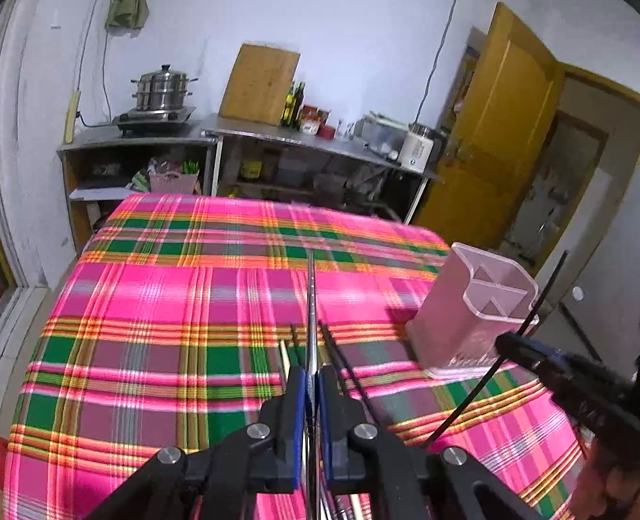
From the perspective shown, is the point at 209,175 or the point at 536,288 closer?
the point at 536,288

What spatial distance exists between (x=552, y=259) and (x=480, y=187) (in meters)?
1.662

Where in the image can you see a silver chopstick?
(311, 309)

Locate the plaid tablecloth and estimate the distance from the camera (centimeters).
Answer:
(152,348), 25.5 centimeters

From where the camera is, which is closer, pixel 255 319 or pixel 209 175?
pixel 255 319

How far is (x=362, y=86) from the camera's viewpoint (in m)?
1.463

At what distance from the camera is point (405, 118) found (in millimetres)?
1633

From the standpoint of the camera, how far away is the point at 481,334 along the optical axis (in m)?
0.292

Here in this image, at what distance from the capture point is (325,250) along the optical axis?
0.498m

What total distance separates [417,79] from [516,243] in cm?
282.8

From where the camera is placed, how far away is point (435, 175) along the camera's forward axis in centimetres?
142.4

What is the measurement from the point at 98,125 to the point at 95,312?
1.373 m

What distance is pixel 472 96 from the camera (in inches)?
49.01

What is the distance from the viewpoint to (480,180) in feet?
5.199

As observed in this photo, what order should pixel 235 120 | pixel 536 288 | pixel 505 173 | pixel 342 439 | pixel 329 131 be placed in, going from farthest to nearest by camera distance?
pixel 505 173, pixel 329 131, pixel 235 120, pixel 536 288, pixel 342 439

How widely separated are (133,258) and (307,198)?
132.6 cm

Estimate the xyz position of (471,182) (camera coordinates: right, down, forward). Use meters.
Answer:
(0.933, -0.507, 1.576)

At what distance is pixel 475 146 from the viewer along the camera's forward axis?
1422 millimetres

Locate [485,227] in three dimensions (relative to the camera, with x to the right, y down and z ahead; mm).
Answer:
(1197, -270, 1852)
